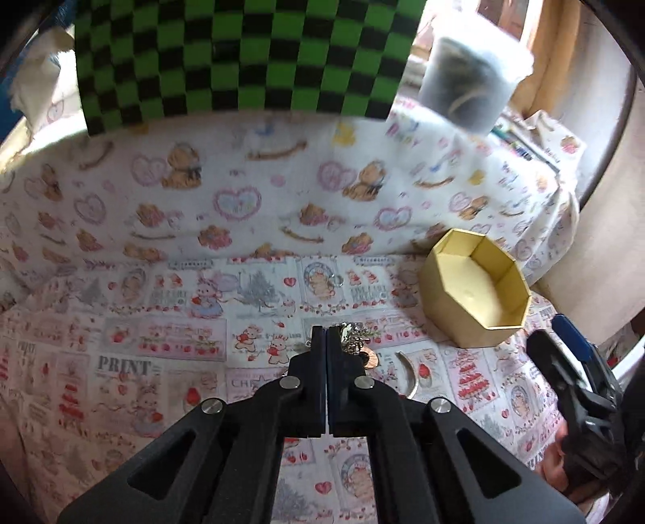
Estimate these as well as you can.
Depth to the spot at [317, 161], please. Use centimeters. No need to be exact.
15cm
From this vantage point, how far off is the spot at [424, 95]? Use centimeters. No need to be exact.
17cm
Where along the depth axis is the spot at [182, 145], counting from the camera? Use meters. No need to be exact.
0.12m
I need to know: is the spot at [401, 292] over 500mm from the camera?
No
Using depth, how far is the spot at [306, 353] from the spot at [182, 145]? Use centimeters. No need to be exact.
14cm
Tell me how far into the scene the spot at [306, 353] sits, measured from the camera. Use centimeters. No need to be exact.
10cm
